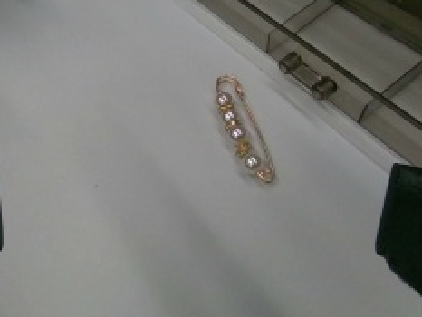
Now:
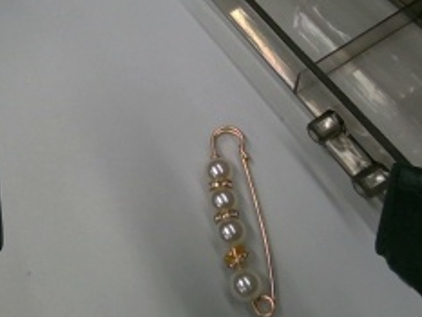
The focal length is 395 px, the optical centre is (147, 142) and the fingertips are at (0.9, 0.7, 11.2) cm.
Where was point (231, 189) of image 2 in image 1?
[234, 109]
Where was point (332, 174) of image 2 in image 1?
[299, 97]
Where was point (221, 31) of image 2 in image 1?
[213, 23]
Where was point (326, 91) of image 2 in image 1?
[289, 43]
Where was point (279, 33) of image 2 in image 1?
[254, 9]
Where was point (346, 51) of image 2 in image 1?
[297, 22]
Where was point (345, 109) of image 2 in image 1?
[303, 48]
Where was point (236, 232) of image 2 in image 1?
[241, 133]
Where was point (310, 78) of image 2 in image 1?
[277, 39]
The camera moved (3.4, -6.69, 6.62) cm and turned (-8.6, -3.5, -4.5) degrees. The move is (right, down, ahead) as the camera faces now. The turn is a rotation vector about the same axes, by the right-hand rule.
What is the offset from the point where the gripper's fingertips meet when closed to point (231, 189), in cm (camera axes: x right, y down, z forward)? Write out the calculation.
Same point in image 1: (234, 109)
Lens distortion: small
Without the rotation = (234, 109) rotated by (8.6, 3.5, 4.5) degrees = (267, 55)
Shift in y = 55 - 189 = -134 px
Pixels from centre = 55 - 142 = -87 px
Depth = (focal length × move down - pixels from centre × move ahead) / shift = (395 × (-6.69) - (-87) × 6.62) / (-134) = (-2642.55 - (-575.94)) / (-134) = -2066.61 / (-134) = 15.4 cm
Right of the camera = (x - centre x) × depth / focal length = (231 - 147) × 15.4 / 395 = 3.3 cm
Down from the camera = (y - centre y) × depth / focal length = (189 - 142) × 15.4 / 395 = 1.8 cm
Offset = (right, down, depth) - fingertips = (3.3, 1.8, 15.4) - (0.9, 0.7, 11.2) = (2.4, 1.1, 4.2) cm
Would closing now pinch that exact spot? no
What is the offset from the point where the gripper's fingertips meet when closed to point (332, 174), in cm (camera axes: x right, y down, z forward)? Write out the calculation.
Same point in image 1: (299, 97)
Lens distortion: small
Without the rotation = (299, 97) rotated by (8.6, 3.5, 4.5) degrees = (338, 47)
Shift in y = 47 - 174 = -127 px
Pixels from centre = 47 - 142 = -95 px
Depth = (focal length × move down - pixels from centre × move ahead) / shift = (395 × (-6.69) - (-95) × 6.62) / (-127) = (-2642.55 - (-628.9)) / (-127) = -2013.65 / (-127) = 15.9 cm
Right of the camera = (x - centre x) × depth / focal length = (332 - 147) × 15.9 / 395 = 7.4 cm
Down from the camera = (y - centre y) × depth / focal length = (174 - 142) × 15.9 / 395 = 1.3 cm
Offset = (right, down, depth) - fingertips = (7.4, 1.3, 15.9) - (0.9, 0.7, 11.2) = (6.5, 0.6, 4.7) cm
Would closing now pinch that exact spot? no
